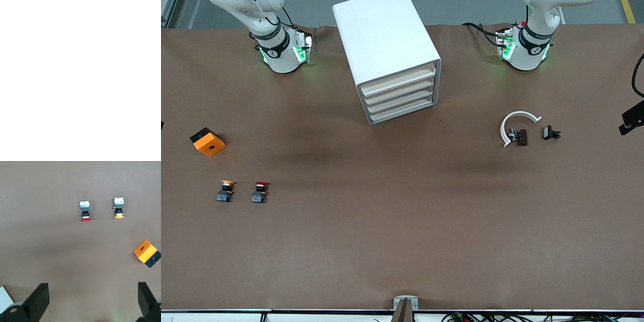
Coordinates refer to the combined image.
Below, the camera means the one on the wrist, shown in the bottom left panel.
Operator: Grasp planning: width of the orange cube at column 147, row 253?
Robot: 9.3 centimeters
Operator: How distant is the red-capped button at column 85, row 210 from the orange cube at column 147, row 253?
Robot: 28.2 centimeters
